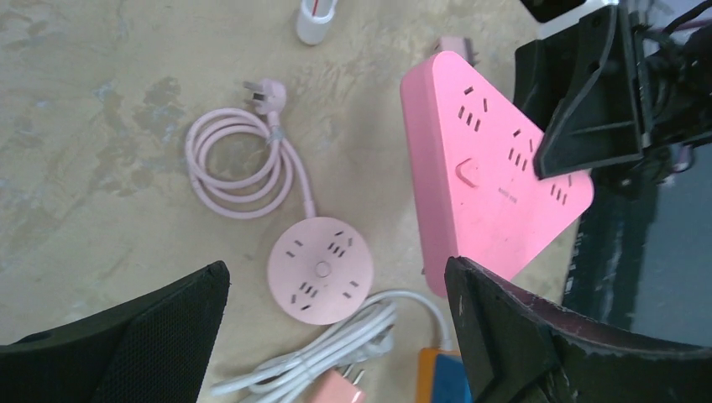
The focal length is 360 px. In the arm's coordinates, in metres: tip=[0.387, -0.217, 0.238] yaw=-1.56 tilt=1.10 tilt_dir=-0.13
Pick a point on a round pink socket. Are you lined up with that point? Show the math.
Round pink socket: at (320, 266)
Where the gripper would land, going straight down: (291, 279)
Offset right in the picture ≈ 0.026 m
Offset up in the picture ≈ 0.013 m
Picture right, in the arm's axes = (cos(yaw), sin(yaw)) = (cos(-1.56), sin(-1.56)) = (0.011, -1.000)
Picture up, in the arm's axes = (-sin(yaw), cos(yaw)) = (1.000, 0.011)
Move = offset right * picture right + offset up * picture up = 0.026 * (0.011, -1.000) + 0.013 * (1.000, 0.011) = (0.013, -0.026) m
New position = tip + move = (0.387, -0.217) + (0.013, -0.026) = (0.400, -0.243) m
Length of the move = sqrt(0.013^2 + (-0.026)^2) = 0.029 m
Lined up (within 0.02 m)? 0.029 >= 0.02, so no
